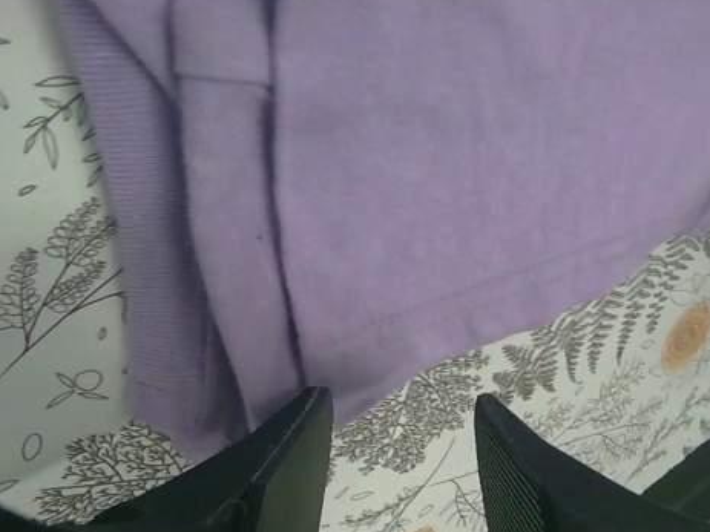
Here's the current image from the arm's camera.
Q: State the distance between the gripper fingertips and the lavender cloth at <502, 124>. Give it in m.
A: 0.075
